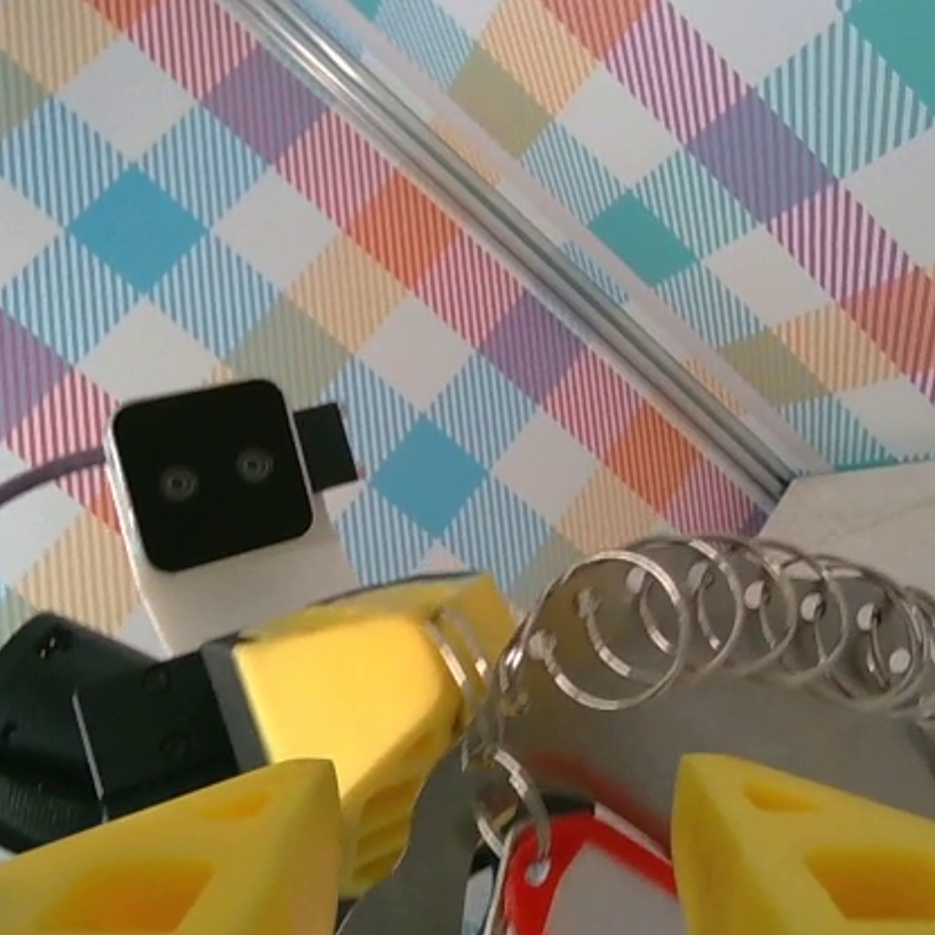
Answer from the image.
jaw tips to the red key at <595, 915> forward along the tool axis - 1.2 cm
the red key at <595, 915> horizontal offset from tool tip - 1.3 cm right
